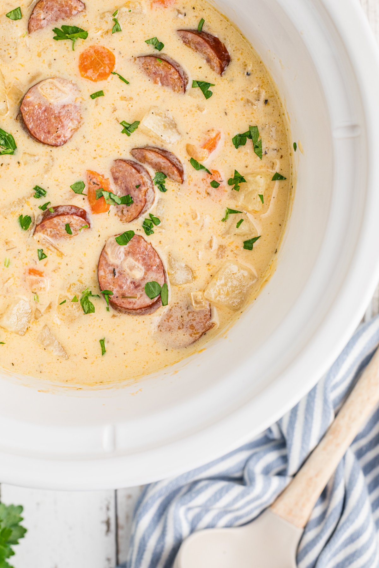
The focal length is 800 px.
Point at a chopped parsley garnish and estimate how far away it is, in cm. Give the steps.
Pixel: (114, 198)
Edges: (96, 193), (133, 202)
Size in the image = sqrt((133 - 96)**2 + (202 - 193)**2) = 38 px
Physical size ~ 1.9 cm
Depth = focal length * physical size / size in the image = 800 * 1.9 / 38 = 40.0 cm
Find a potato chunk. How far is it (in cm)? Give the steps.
Pixel: (230, 286)
Edges: (213, 302), (249, 269)
Size in the image = sqrt((249 - 213)**2 + (302 - 269)**2) = 49 px
Physical size ~ 2.5 cm
Depth = focal length * physical size / size in the image = 800 * 2.5 / 49 = 40.8 cm
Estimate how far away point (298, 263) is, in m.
0.377
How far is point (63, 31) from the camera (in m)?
0.388
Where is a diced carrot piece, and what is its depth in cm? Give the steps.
Pixel: (91, 191)
Edges: (94, 171), (99, 212)
Size in the image = sqrt((99 - 94)**2 + (212 - 171)**2) = 41 px
Physical size ~ 2.0 cm
Depth = focal length * physical size / size in the image = 800 * 2.0 / 41 = 39.0 cm
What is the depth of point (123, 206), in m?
0.393
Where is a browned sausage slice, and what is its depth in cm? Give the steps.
Pixel: (130, 275)
Edges: (113, 236), (140, 314)
Size in the image = sqrt((140 - 113)**2 + (314 - 236)**2) = 83 px
Physical size ~ 4.1 cm
Depth = focal length * physical size / size in the image = 800 * 4.1 / 83 = 39.5 cm
